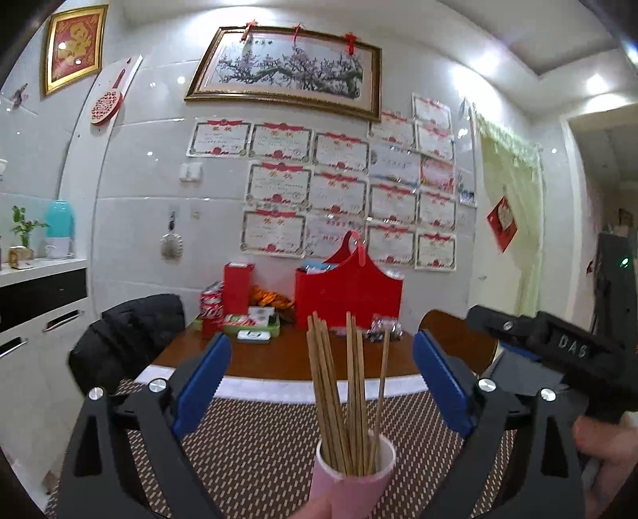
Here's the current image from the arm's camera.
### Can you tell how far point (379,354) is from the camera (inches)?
27.6 in

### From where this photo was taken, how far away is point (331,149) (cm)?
103.3 cm

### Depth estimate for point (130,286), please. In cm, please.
92.6 cm

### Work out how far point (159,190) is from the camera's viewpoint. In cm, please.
91.4 cm

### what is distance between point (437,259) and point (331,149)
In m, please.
0.773 m

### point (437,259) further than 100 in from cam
No

